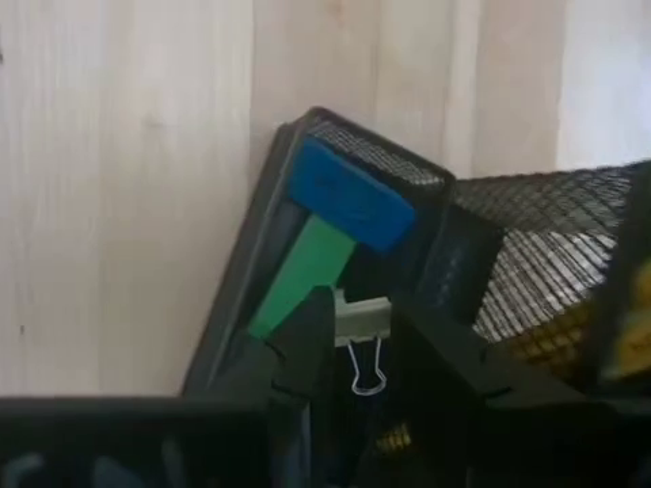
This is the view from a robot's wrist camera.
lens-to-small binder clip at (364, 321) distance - 10 centimetres
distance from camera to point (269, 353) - 7 centimetres
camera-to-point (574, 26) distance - 19 centimetres
